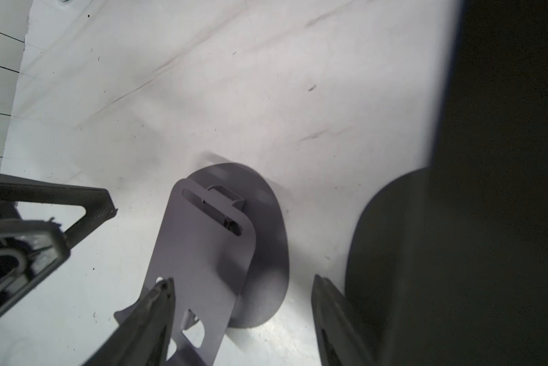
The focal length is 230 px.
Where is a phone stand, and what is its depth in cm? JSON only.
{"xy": [206, 258], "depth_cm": 11.2}
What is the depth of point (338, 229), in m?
0.098
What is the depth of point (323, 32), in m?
0.108
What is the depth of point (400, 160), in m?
0.088
